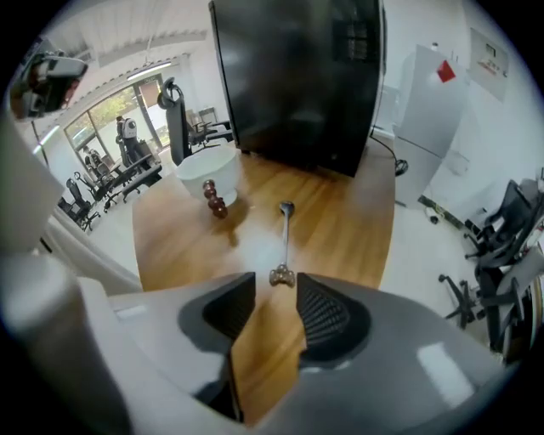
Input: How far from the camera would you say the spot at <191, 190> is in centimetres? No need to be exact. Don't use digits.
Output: seventeen centimetres
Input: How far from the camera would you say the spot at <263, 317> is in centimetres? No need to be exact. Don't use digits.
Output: eleven centimetres
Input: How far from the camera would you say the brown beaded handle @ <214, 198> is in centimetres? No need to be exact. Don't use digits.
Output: fifteen centimetres
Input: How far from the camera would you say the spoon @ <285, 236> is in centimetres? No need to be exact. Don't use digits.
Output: eighteen centimetres
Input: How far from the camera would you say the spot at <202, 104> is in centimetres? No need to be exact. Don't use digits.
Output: two hundred seventy centimetres
